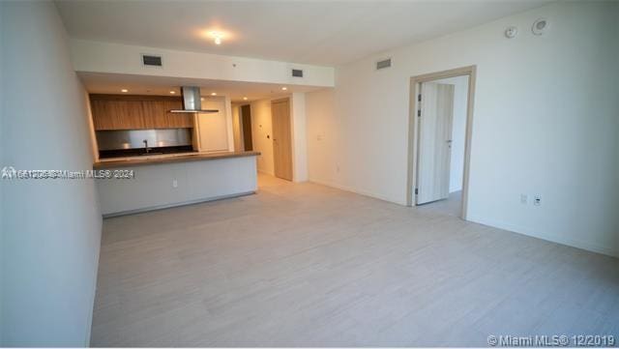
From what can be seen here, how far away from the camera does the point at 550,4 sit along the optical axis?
9.88 feet

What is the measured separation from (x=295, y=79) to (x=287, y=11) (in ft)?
8.14

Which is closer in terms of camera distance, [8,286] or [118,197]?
[8,286]

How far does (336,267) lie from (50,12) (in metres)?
3.23

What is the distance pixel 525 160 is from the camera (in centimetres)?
338

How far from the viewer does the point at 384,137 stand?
508cm

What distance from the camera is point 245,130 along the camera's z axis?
31.0 ft

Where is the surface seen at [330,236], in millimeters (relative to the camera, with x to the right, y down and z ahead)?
(258, 769, 3590)

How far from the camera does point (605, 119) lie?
279 cm

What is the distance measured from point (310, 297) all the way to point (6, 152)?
6.55 ft

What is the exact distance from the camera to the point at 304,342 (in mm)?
1840

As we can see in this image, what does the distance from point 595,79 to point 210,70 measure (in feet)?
15.6

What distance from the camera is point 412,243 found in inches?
131

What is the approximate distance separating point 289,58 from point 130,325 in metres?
4.40

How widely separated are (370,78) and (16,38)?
15.3 feet

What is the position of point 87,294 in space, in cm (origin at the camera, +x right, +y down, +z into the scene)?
(-163, 88, 213)

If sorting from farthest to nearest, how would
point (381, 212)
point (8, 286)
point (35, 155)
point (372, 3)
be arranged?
point (381, 212) → point (372, 3) → point (35, 155) → point (8, 286)

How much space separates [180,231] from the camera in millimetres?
3865

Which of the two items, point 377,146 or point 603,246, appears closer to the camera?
point 603,246

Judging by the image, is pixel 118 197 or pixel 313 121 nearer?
pixel 118 197

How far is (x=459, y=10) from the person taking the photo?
3096 mm

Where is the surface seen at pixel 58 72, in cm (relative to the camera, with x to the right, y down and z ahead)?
(-201, -82, 232)

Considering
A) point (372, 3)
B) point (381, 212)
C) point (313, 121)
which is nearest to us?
point (372, 3)
